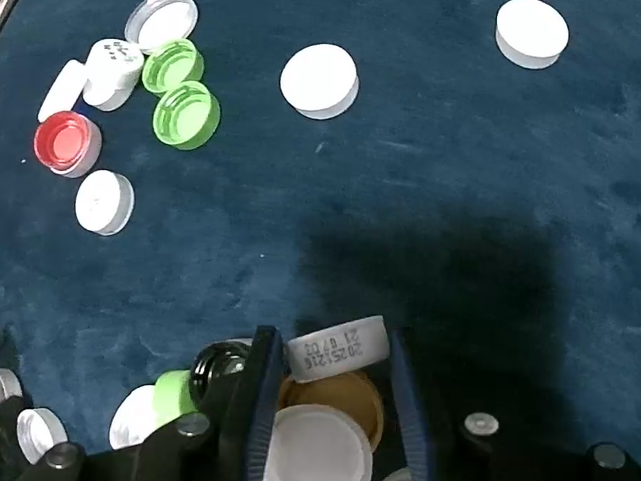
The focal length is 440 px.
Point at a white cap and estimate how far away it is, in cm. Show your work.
Position in the image: (319, 76)
Edge pixels: (286, 99), (354, 64)
Span in pixels = √((354 - 286)² + (99 - 64)²) = 76 px
Physical span ≈ 3.2 cm
Distance from the camera = focal length × physical span / span in pixels = 440 × 3.2 / 76 = 18.5 cm
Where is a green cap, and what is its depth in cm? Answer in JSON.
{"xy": [185, 118], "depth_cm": 19.0}
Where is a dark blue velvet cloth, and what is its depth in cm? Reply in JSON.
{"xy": [603, 233], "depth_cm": 14.7}
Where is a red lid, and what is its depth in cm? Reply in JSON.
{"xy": [62, 137], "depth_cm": 19.5}
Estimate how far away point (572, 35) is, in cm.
16.6
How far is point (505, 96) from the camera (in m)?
0.17
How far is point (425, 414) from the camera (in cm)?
8.4
